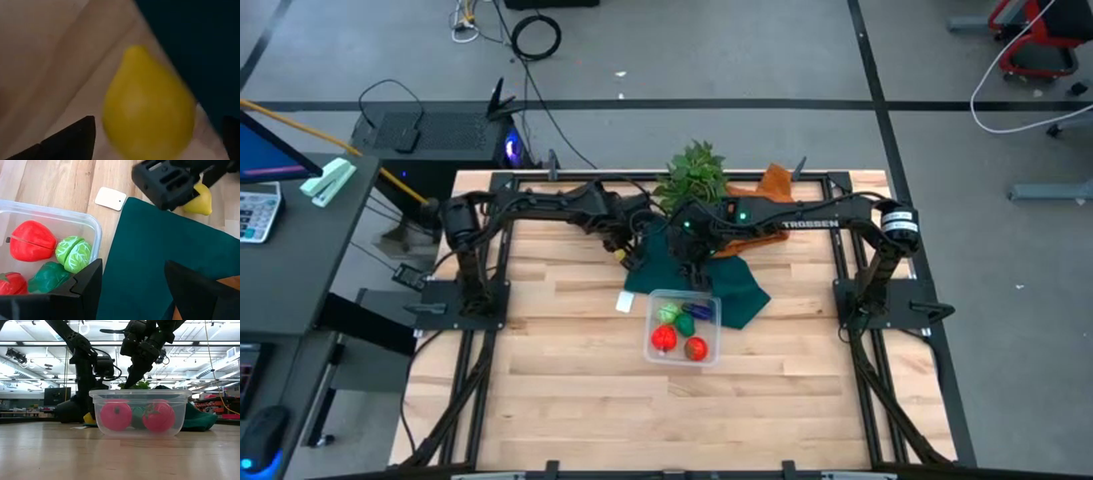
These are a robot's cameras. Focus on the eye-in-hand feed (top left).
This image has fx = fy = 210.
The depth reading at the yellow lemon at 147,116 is 4 inches.
